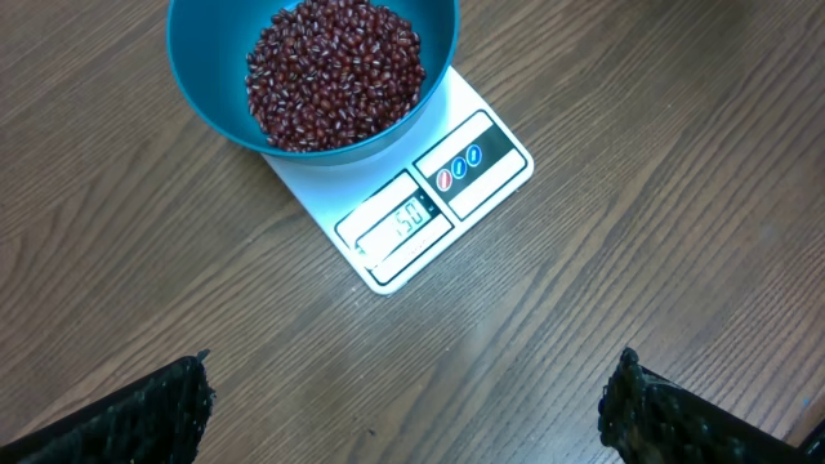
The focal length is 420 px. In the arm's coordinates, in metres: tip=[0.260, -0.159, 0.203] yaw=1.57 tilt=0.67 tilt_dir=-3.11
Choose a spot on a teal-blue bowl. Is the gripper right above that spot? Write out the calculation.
Teal-blue bowl: at (206, 93)
Spot straight below the gripper: (418, 342)
Offset right in the image ≈ -0.127 m
Offset up in the image ≈ 0.146 m
Image right, in the arm's axes = (cos(yaw), sin(yaw)) = (cos(1.57), sin(1.57)) = (0.001, 1.000)
Image up, in the arm's axes = (-sin(yaw), cos(yaw)) = (-1.000, 0.001)
Move = offset right × image right + offset up × image up = -0.127 × (0.001, 1.000) + 0.146 × (-1.000, 0.001) = (-0.146, -0.127) m
Target = tip + move = (0.260, -0.159) + (-0.146, -0.127) = (0.114, -0.286) m
Length of the move = √((-0.146)² + (-0.127)²) = 0.194 m
Lined up (within 0.02 m)? 0.194 ≥ 0.02, so no
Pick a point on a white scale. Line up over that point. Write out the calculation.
White scale: at (480, 172)
Spot straight below the gripper: (418, 342)
Offset right in the image ≈ 0.044 m
Offset up in the image ≈ 0.122 m
Image right, in the arm's axes = (cos(yaw), sin(yaw)) = (cos(1.57), sin(1.57)) = (0.001, 1.000)
Image up, in the arm's axes = (-sin(yaw), cos(yaw)) = (-1.000, 0.001)
Move = offset right × image right + offset up × image up = 0.044 × (0.001, 1.000) + 0.122 × (-1.000, 0.001) = (-0.122, 0.044) m
Target = tip + move = (0.260, -0.159) + (-0.122, 0.044) = (0.138, -0.115) m
Length of the move = √((-0.122)² + 0.044²) = 0.130 m
Lined up to begin with (within 0.02 m)? 0.130 ≥ 0.02, so no
